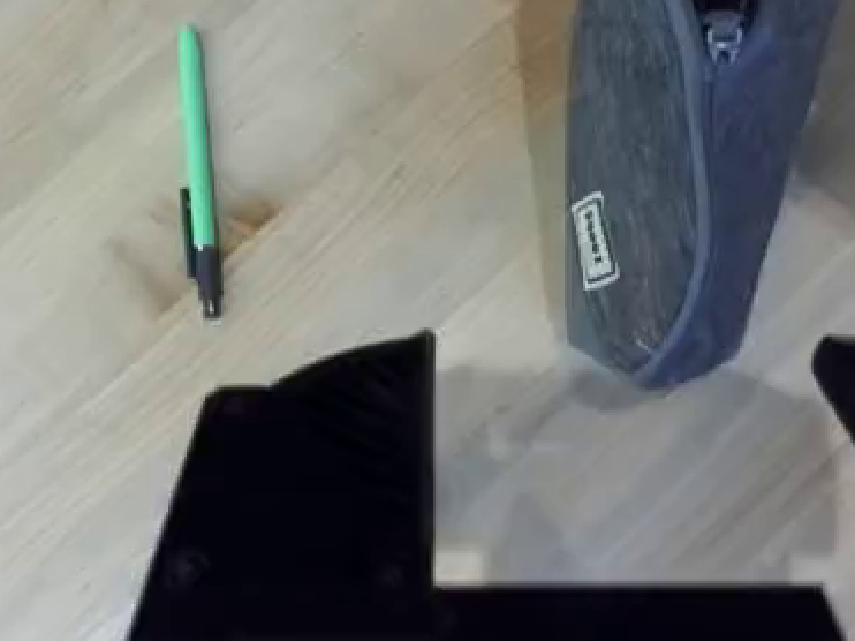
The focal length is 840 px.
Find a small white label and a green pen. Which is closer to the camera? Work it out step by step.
Small white label: at (595, 257), depth: about 34.1 cm
Green pen: at (201, 243), depth: about 38.8 cm
Compare the depths: 34.1 < 38.8
Closer: small white label
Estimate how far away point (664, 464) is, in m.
0.365
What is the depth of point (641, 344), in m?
0.325
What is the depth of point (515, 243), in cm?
38.7
